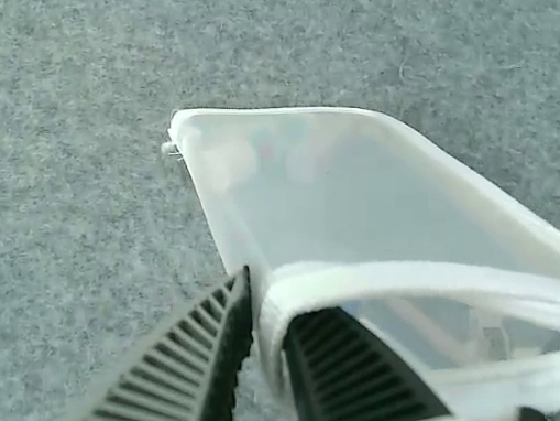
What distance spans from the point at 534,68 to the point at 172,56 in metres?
0.224

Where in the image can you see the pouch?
[395, 216]

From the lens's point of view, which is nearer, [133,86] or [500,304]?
[500,304]

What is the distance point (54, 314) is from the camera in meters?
0.270

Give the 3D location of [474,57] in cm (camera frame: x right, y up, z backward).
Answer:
(12.2, 9.5, -31.0)

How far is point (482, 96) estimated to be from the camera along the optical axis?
0.997 ft

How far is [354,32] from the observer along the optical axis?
12.36 inches

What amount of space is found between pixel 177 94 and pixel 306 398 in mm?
243

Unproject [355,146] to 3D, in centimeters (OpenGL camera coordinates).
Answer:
(4.5, 3.8, -29.5)

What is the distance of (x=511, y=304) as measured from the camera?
0.387 ft

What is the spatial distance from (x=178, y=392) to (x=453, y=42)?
0.292m

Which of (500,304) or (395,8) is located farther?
(395,8)

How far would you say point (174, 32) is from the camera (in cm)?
31.0

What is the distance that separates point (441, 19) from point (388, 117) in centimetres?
7.6

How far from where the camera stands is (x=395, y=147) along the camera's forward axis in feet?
0.956

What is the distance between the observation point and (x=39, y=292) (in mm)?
272

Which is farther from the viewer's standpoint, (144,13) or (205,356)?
(144,13)

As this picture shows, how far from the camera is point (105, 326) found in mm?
268
